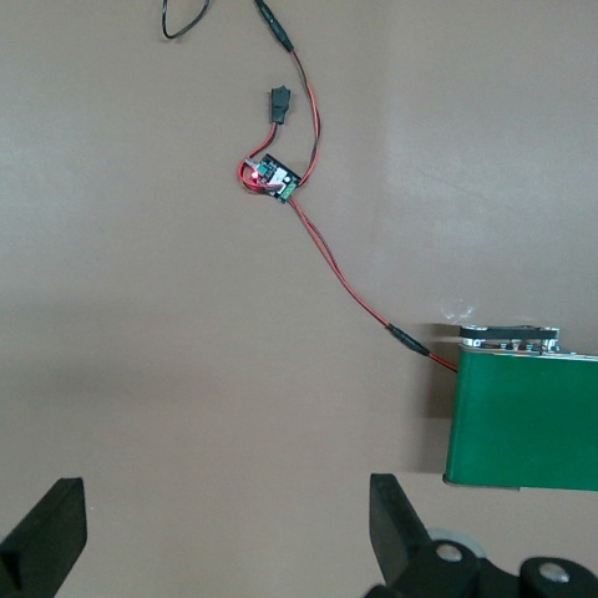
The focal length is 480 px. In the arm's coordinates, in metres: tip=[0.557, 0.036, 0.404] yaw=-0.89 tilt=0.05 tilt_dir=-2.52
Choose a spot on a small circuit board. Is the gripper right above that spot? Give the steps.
Small circuit board: at (274, 175)
Going straight down, the gripper lands at: (253, 307)
Error right in the picture ~ 0.027 m
Error up in the picture ~ 0.151 m
Picture right, in the arm's axes = (cos(yaw), sin(yaw)) = (cos(-0.89), sin(-0.89)) = (0.629, -0.777)
Picture up, in the arm's axes = (-sin(yaw), cos(yaw)) = (0.777, 0.629)
Move = error right * picture right + error up * picture up = 0.027 * (0.629, -0.777) + 0.151 * (0.777, 0.629) = (0.134, 0.074) m
New position = tip + move = (0.557, 0.036) + (0.134, 0.074) = (0.691, 0.110) m
Distance to move = sqrt(0.134**2 + 0.074**2) = 0.153 m
Lined up (within 0.02 m)? 0.153 >= 0.02, so no
